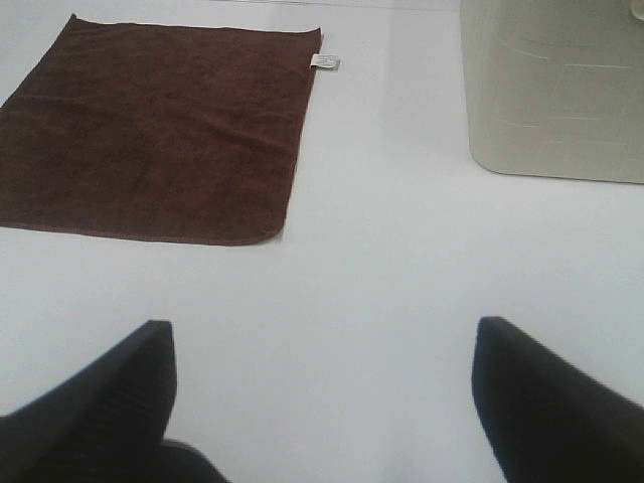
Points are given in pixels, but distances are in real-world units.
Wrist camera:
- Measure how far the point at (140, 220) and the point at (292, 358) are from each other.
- 17 centimetres
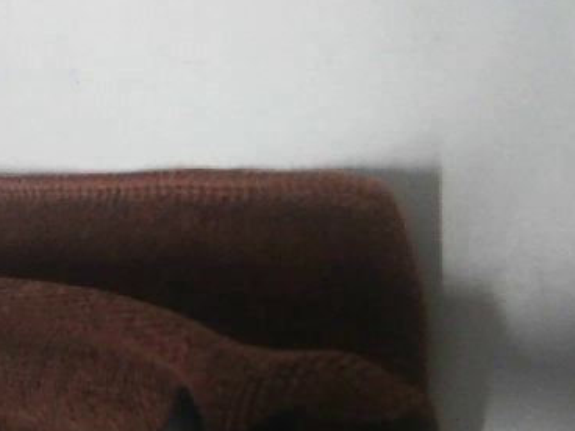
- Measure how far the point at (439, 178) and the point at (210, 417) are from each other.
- 6 centimetres
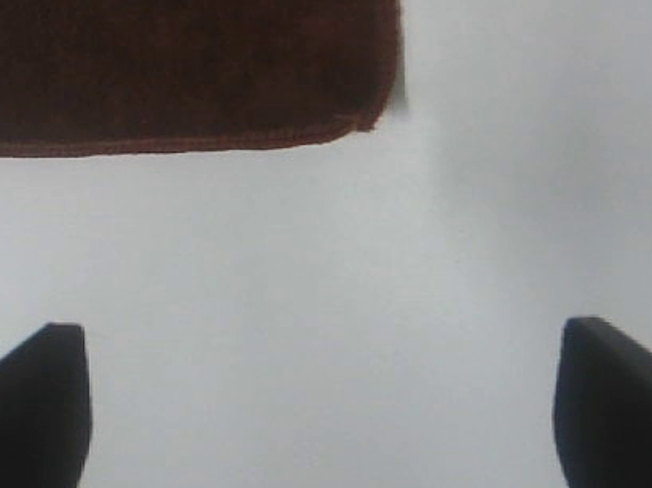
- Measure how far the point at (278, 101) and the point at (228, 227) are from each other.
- 5 centimetres
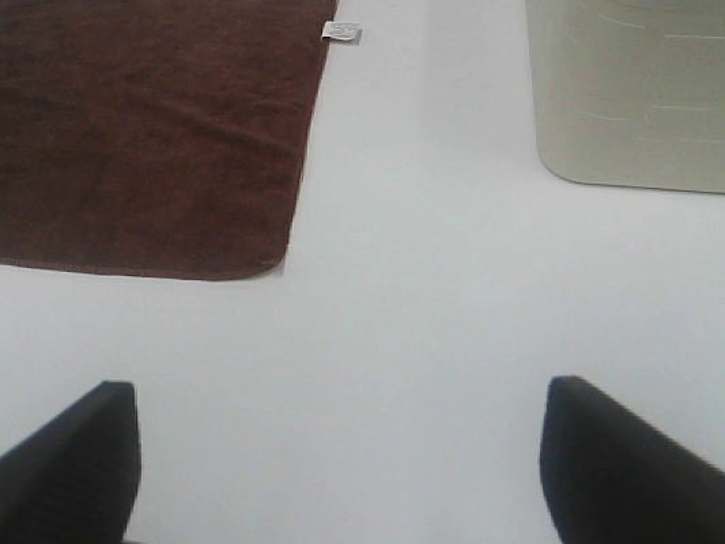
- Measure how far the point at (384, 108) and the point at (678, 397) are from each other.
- 26 centimetres
